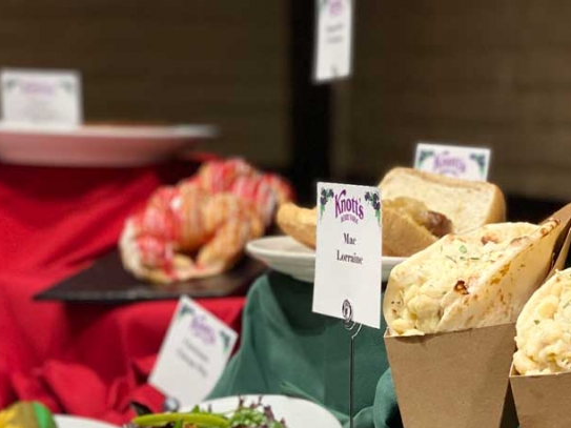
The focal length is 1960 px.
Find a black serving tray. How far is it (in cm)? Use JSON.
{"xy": [134, 289], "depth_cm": 178.7}
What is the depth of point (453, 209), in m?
1.44
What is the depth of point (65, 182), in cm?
210.8
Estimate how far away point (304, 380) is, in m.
1.52
